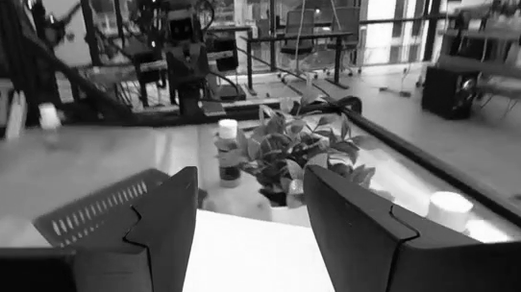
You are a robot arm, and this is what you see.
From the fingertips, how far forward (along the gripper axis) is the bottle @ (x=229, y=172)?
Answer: 0.324 m.
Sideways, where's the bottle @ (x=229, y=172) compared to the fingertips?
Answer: Around 0.009 m to the left.
